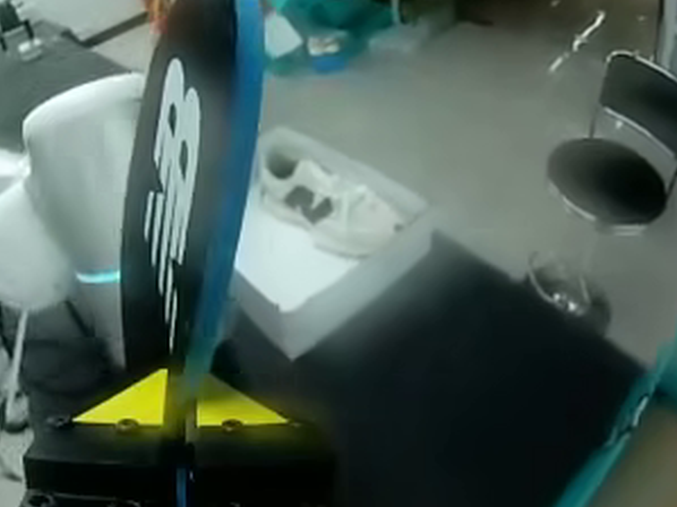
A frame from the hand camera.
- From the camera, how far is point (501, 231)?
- roughly 1.877 m
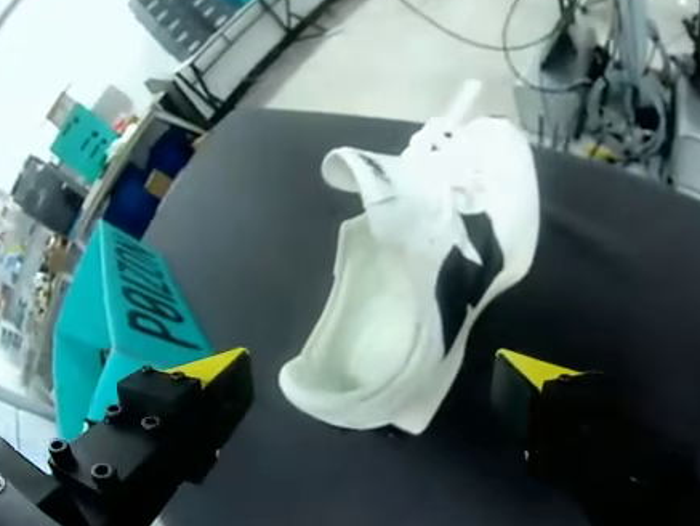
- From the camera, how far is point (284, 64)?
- roughly 2.728 m
